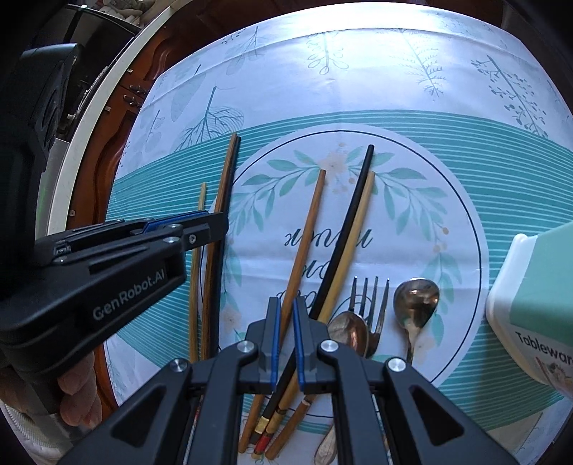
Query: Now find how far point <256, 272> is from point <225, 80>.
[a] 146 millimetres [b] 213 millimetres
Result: [b] 213 millimetres
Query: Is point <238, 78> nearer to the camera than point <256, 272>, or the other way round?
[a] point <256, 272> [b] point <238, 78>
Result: [a] point <256, 272>
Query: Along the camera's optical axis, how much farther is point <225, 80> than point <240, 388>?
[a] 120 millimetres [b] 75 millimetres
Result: [a] 120 millimetres
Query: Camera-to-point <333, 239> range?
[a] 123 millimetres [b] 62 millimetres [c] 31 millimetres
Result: [a] 123 millimetres
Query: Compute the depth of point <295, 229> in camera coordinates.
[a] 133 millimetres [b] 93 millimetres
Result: [a] 133 millimetres
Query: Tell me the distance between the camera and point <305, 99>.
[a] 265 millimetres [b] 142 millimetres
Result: [b] 142 millimetres
